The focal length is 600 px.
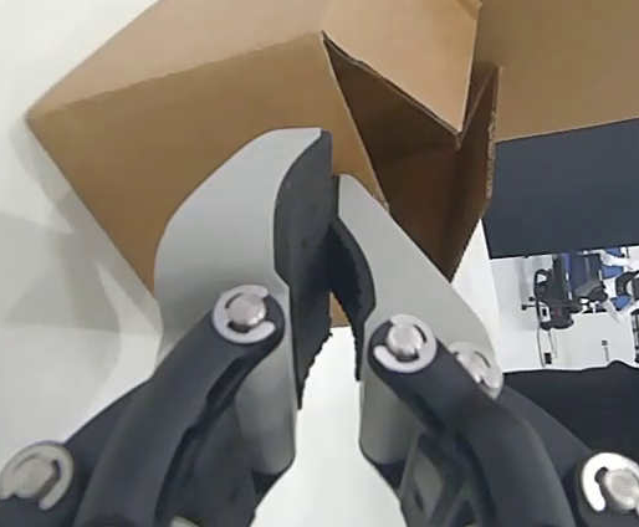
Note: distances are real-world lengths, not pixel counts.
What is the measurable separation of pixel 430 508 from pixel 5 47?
133mm

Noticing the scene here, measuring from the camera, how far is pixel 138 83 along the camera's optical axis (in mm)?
130

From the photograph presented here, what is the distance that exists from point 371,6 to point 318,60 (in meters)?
0.026

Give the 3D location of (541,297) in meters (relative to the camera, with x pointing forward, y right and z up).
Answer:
(6.412, 2.374, -0.364)

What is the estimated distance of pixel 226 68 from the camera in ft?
0.419

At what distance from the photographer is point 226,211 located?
0.100 metres

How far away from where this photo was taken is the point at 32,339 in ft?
0.449

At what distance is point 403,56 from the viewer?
134 millimetres

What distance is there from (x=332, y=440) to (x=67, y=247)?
6.40 inches

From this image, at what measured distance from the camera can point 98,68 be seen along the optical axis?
0.148 meters

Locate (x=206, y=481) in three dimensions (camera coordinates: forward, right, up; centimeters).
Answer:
(7.7, -1.4, -2.7)

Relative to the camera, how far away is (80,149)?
0.144 meters

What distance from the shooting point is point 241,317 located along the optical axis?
0.084 meters

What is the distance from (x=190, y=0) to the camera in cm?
17.1

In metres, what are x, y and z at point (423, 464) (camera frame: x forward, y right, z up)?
(0.082, 0.014, -0.026)
